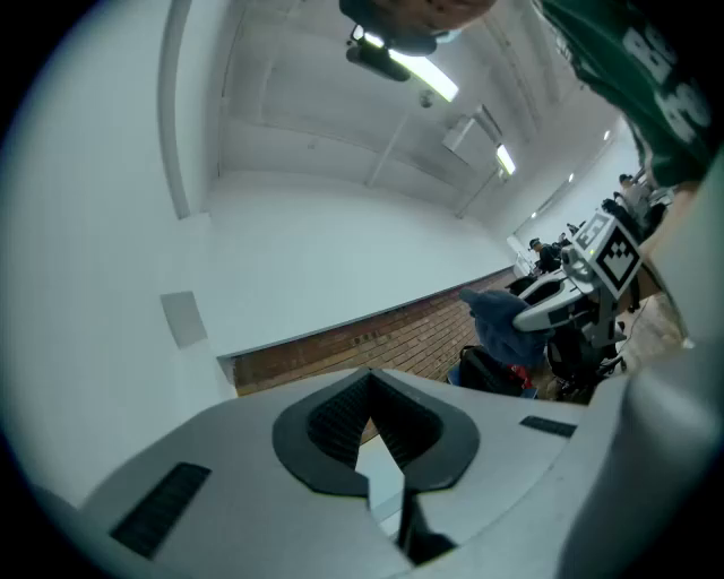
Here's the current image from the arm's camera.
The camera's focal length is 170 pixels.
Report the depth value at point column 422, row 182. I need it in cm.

243.0 centimeters

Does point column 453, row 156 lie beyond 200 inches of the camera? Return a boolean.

false

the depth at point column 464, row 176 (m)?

2.572 meters

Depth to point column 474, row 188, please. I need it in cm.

289.1 centimeters

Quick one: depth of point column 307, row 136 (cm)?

139.8 centimeters

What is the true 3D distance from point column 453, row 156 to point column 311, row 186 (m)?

2.265 meters

